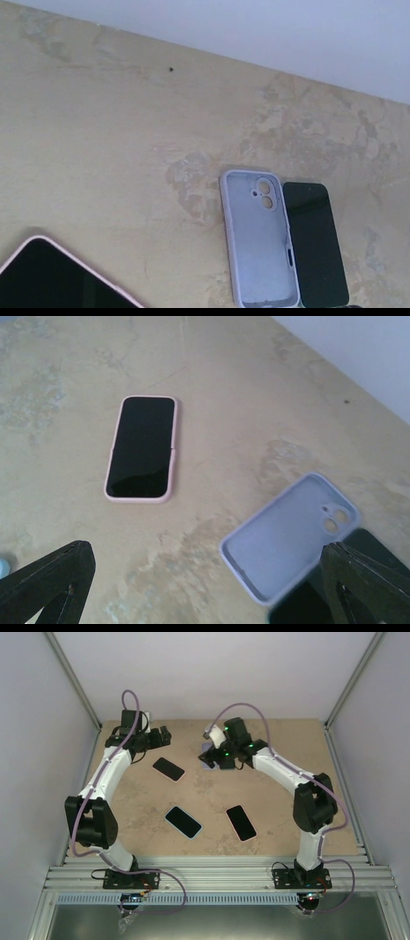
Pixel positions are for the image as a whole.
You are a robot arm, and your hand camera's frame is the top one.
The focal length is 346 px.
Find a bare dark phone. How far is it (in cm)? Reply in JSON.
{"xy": [315, 243], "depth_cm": 39.4}
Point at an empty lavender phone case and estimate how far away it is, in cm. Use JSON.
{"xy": [257, 240], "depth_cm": 37.2}
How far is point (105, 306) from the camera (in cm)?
28.8
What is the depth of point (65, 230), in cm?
30.5
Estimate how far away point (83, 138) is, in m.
0.337
